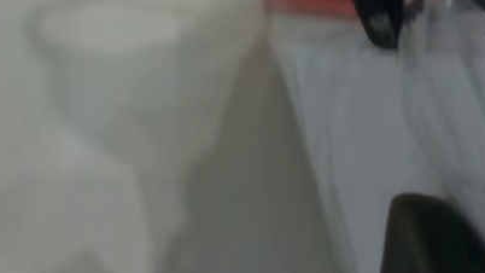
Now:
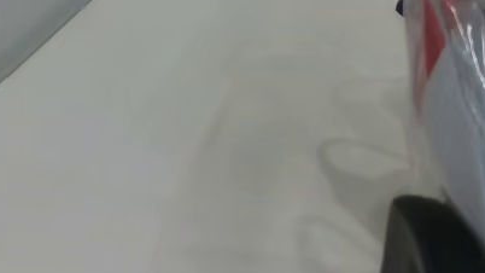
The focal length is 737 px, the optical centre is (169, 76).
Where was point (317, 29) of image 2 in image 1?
out of view
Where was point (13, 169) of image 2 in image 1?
out of view
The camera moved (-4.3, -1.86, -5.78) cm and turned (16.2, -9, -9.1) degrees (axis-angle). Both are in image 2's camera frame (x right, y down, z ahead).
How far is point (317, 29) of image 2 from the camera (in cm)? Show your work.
Same point in image 1: out of view, so can't triangulate
Depth ≈ 58.1 cm
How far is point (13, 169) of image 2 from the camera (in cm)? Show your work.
Same point in image 1: out of view, so can't triangulate
Depth ≈ 39.3 cm
